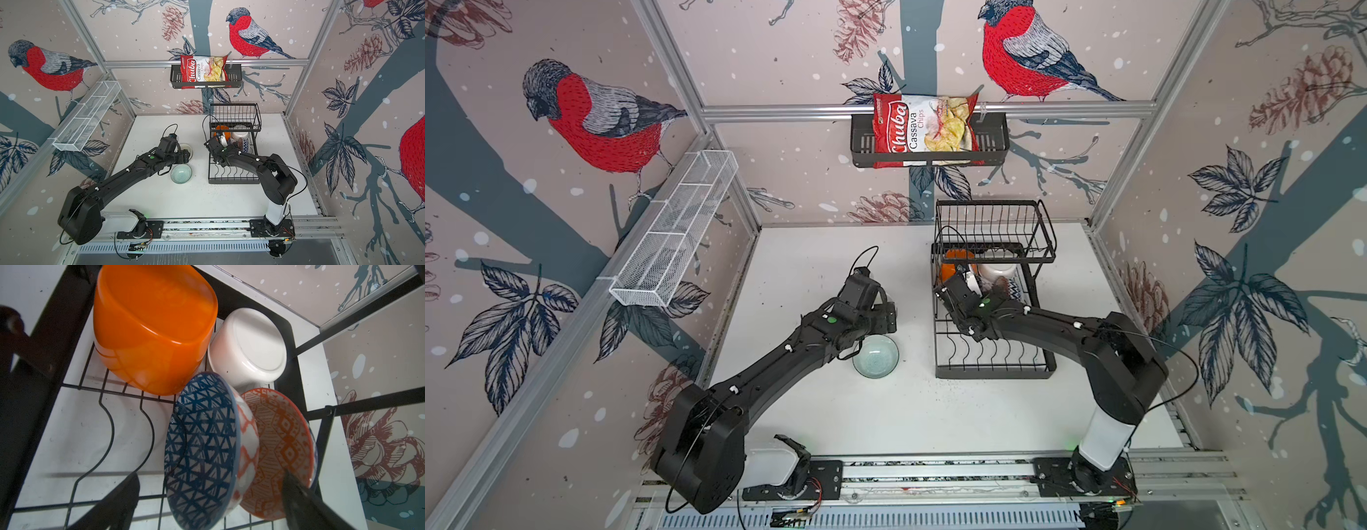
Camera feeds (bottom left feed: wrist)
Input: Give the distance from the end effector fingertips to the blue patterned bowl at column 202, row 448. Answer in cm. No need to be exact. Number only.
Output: 8
